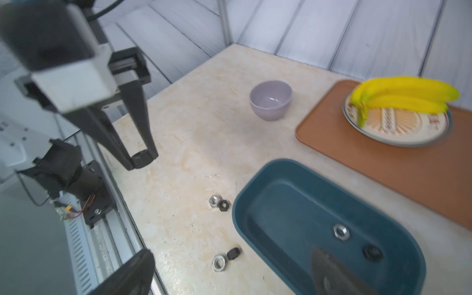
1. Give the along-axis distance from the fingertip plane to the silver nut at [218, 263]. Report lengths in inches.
Still 4.9 inches.
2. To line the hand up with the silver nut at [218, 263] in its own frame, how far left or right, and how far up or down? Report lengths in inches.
It's 1.1 inches left and 8.1 inches down in the gripper's frame.
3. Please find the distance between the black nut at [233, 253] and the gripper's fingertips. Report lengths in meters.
I'd put it at 0.224 meters.
